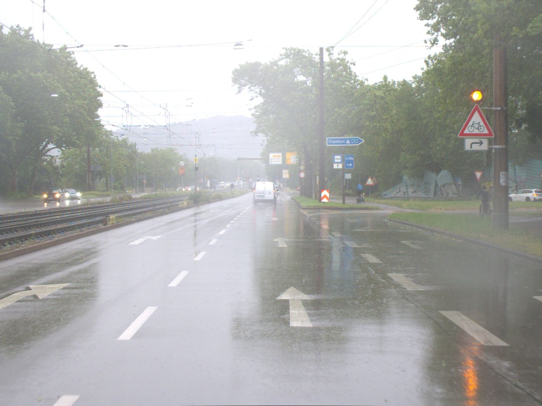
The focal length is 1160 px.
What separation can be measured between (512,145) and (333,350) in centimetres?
4262

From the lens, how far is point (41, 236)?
2968cm

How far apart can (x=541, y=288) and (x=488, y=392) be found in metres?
3.64

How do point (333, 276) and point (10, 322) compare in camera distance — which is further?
point (333, 276)

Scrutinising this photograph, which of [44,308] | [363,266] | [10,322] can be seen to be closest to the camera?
[10,322]

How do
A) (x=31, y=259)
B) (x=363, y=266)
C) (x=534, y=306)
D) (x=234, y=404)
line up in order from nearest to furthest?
(x=234, y=404)
(x=31, y=259)
(x=534, y=306)
(x=363, y=266)

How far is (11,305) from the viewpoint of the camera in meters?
14.6

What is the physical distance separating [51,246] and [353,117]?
53.0 meters

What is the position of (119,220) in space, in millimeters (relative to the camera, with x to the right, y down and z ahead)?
(-5000, 565, 38229)

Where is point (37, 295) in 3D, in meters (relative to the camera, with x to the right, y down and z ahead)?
(-3.19, 1.26, 15.88)

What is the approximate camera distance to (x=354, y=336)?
77.2 m

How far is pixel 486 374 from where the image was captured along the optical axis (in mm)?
36396

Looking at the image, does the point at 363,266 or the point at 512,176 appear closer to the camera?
the point at 512,176

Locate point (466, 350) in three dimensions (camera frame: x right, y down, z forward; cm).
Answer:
(614, 461, 3649)

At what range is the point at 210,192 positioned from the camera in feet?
260

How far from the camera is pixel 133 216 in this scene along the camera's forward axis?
41.9 meters

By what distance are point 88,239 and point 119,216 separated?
858cm

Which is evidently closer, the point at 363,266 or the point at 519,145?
the point at 519,145

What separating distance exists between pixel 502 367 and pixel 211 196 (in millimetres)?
45055

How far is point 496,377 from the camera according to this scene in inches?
1425

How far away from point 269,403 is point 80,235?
22.2 meters

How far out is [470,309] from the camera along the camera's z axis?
36580 mm

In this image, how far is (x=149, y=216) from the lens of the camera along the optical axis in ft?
150
